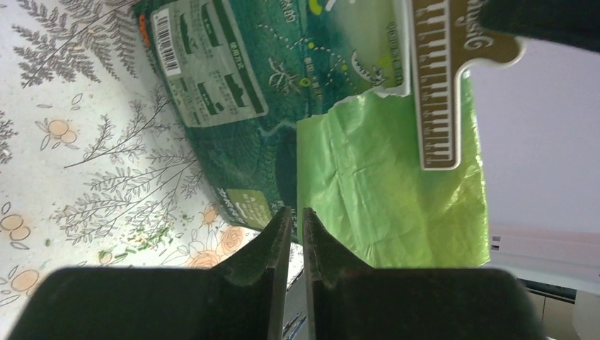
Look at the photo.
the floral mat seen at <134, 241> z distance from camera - 229 mm
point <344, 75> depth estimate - 167 mm
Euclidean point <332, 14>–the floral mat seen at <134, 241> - 208 mm
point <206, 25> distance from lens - 171 mm
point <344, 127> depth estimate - 171 mm
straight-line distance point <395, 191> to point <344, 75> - 75 mm
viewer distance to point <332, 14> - 152 mm
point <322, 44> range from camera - 160 mm
